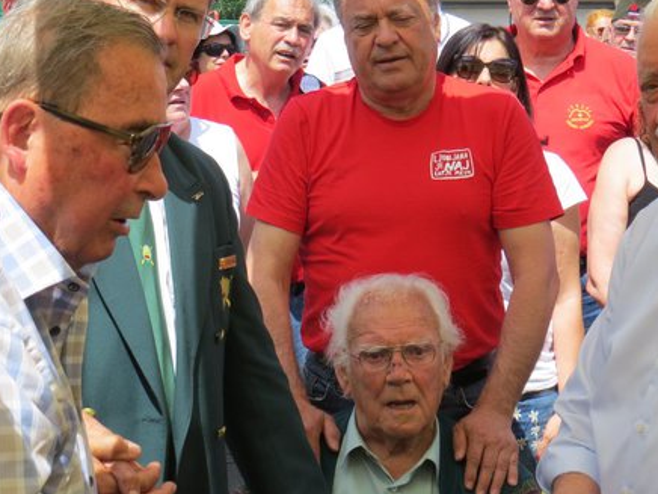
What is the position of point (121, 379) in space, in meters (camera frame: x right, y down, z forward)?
(-0.45, 0.29, 2.91)

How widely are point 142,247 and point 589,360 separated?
112 centimetres

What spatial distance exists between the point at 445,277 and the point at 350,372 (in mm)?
482

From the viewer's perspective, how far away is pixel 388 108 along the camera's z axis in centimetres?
432

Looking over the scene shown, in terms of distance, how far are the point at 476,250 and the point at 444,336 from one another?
0.41 metres

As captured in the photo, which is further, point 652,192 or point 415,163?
point 652,192

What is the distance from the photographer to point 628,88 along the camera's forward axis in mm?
5889

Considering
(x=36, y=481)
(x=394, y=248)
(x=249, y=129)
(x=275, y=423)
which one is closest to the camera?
(x=36, y=481)

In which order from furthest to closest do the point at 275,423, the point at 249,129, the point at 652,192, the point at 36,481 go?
the point at 249,129
the point at 652,192
the point at 275,423
the point at 36,481

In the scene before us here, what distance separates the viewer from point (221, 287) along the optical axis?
3.18 meters

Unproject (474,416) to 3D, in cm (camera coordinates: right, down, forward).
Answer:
(42, 48, 386)

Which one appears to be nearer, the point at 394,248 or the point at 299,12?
the point at 394,248

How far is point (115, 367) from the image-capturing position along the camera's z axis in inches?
114

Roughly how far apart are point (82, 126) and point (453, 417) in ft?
6.59

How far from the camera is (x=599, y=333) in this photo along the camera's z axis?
3.28 m

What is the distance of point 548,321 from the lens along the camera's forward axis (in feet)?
13.7

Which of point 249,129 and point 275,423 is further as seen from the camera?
point 249,129

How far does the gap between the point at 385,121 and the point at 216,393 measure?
1495mm

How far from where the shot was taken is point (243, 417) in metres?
3.33

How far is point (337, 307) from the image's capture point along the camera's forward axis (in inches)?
157

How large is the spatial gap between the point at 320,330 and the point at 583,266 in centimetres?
158

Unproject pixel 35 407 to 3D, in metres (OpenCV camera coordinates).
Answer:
(-0.46, 0.25, 2.12)

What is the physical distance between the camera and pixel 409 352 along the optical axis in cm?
383
